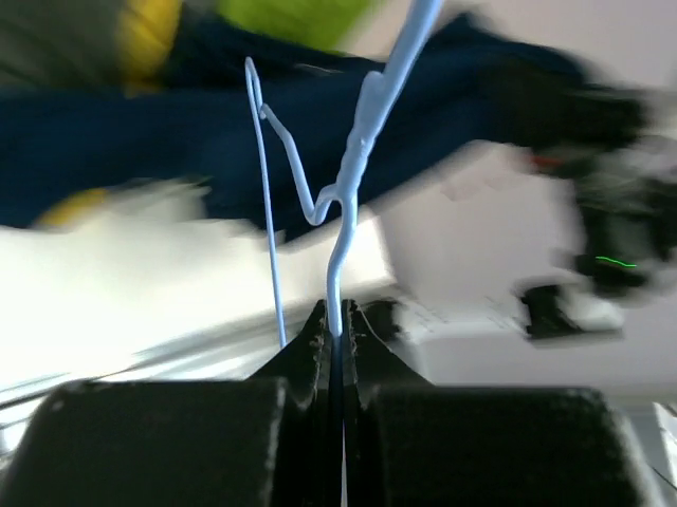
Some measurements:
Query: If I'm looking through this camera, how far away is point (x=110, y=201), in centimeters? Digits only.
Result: 50.5
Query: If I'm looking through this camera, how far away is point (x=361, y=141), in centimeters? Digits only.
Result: 9.9
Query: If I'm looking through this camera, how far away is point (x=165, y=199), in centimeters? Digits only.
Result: 56.7
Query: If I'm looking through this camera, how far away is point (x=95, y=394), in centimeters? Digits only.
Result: 3.2
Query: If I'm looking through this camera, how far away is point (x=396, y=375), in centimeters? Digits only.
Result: 7.7
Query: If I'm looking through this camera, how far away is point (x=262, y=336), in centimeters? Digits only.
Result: 64.7
